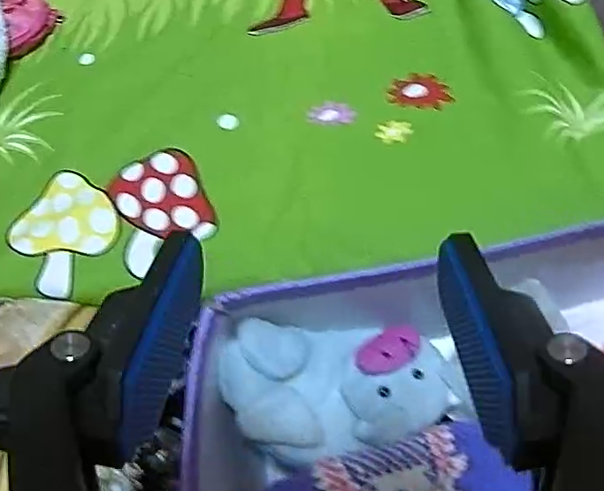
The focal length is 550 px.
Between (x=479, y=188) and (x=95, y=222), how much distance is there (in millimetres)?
191

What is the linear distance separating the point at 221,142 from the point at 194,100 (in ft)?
0.124

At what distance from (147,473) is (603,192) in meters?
0.248

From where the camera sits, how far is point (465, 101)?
28.3cm

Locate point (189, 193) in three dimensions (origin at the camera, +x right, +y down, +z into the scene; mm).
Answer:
(-56, -25, 270)

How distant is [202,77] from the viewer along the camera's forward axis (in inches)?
12.17

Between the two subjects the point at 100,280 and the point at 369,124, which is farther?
the point at 369,124

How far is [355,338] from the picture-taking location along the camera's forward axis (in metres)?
0.276

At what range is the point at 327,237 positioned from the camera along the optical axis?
0.827 ft

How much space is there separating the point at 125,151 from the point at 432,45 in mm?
193

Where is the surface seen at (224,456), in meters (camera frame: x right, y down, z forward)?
(-0.033, 0.094, 0.225)

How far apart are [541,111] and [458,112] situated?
0.047 metres

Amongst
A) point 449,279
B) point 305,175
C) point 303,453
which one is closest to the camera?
point 449,279

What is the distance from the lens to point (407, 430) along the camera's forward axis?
257 mm

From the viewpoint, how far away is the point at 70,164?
0.283 m

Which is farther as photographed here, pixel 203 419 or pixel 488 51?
pixel 488 51

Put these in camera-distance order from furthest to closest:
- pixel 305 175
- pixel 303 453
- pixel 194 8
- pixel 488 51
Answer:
pixel 194 8, pixel 488 51, pixel 305 175, pixel 303 453

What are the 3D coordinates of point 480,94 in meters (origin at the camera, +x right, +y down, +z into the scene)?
(0.100, -0.081, 0.284)

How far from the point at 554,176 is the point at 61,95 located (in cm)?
29.2

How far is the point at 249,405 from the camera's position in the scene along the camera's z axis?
0.785ft

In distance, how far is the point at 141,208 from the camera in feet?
0.875

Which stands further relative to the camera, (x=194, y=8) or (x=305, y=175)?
(x=194, y=8)

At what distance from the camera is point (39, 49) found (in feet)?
1.104
